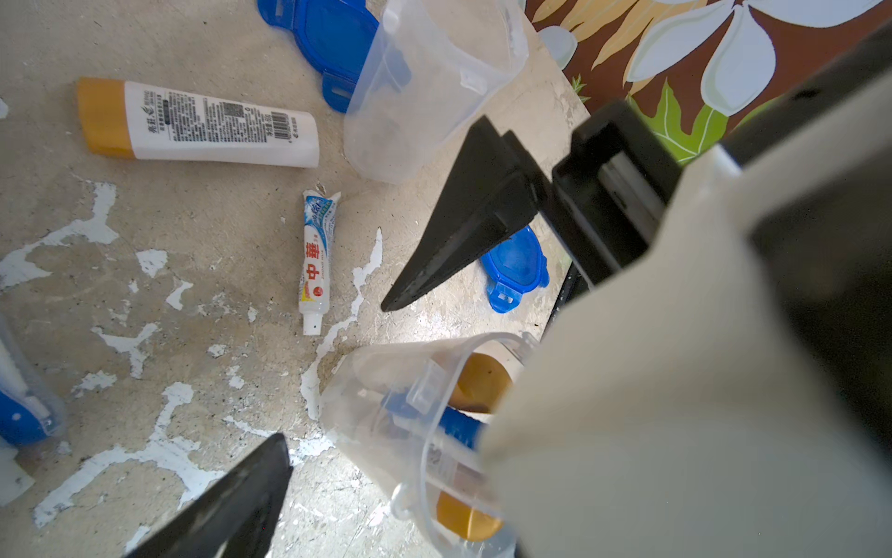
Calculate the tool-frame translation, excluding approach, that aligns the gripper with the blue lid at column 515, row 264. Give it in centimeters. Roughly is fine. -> Right 8 centimeters; down 5 centimeters.
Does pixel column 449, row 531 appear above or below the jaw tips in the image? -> Below.
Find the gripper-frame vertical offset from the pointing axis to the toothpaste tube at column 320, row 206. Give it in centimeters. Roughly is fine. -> Up 3 centimeters.
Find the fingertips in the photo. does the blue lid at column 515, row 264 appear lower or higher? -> Higher.
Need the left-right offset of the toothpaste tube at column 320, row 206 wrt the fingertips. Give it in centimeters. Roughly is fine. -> Left 9 centimeters.
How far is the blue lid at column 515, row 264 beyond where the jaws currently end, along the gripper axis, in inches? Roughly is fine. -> 9 inches.
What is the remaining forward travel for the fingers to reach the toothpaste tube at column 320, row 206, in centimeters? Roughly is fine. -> 16 centimeters.
